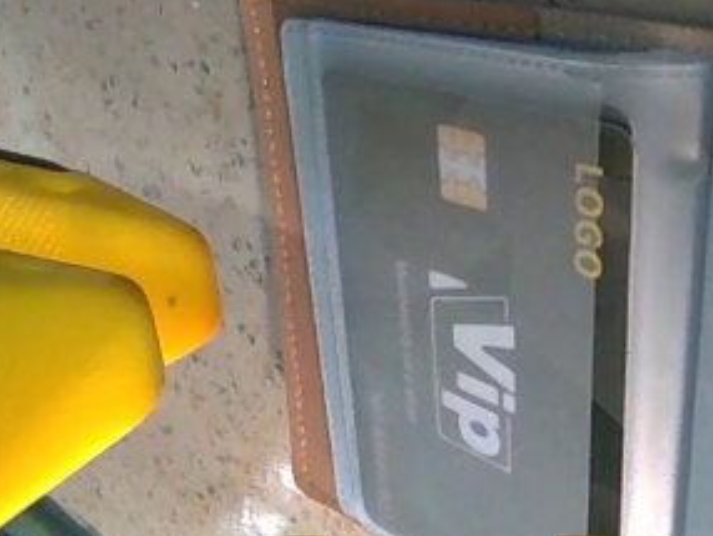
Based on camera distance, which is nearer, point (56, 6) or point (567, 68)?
point (567, 68)

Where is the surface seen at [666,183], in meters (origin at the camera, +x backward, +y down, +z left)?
(-0.109, -0.010, -0.036)

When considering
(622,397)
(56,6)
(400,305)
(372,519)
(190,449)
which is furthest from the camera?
(190,449)

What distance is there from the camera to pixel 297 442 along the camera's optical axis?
20.9 cm

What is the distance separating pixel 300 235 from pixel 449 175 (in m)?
0.045

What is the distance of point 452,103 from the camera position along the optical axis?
0.418ft

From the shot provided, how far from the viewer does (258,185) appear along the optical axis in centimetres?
18.8

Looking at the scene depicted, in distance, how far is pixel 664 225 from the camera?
11.2cm

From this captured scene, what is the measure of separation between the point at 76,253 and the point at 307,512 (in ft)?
0.352

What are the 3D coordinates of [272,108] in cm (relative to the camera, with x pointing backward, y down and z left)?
(-16.9, -2.8, 1.4)

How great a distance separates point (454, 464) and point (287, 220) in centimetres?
5.2

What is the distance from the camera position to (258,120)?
0.179m

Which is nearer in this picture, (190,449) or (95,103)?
(95,103)

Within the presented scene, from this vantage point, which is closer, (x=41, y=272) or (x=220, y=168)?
(x=41, y=272)

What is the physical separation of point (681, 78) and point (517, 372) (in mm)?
51

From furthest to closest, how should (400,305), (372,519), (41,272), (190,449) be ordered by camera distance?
(190,449) > (372,519) > (400,305) > (41,272)

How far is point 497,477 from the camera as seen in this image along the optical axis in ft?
0.498

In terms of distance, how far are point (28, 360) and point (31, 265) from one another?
0.034 feet

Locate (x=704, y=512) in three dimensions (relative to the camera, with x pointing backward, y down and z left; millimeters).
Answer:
(-123, 31, -45)

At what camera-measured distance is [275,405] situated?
0.701 ft

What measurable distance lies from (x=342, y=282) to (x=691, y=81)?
0.074 meters

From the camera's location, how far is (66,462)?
10.4cm

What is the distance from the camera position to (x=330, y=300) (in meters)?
0.167
